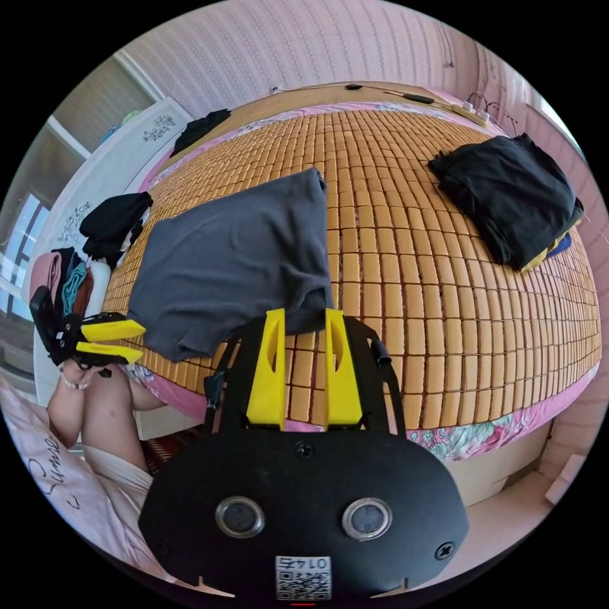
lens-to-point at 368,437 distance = 46 mm
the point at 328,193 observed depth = 250 mm
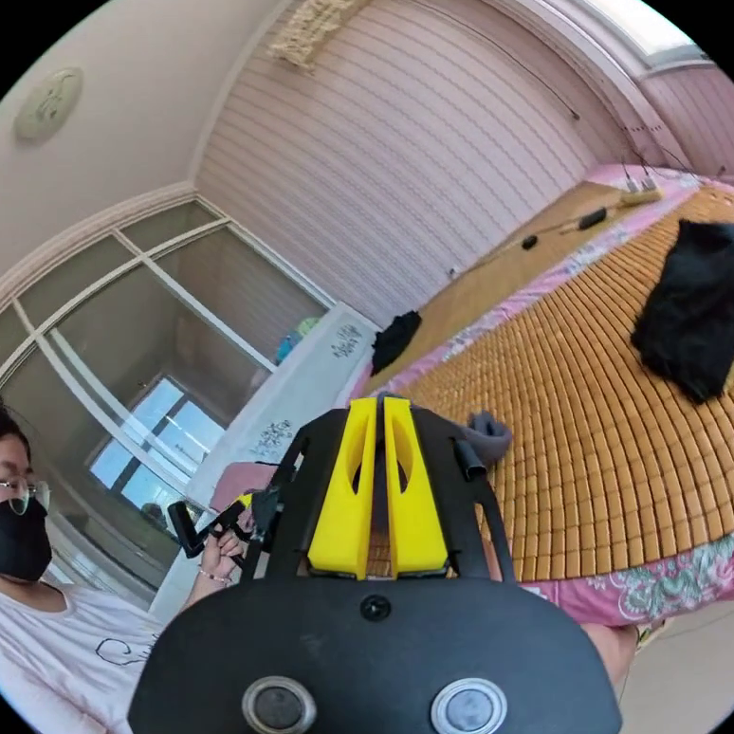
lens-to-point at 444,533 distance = 58 mm
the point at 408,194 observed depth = 1585 mm
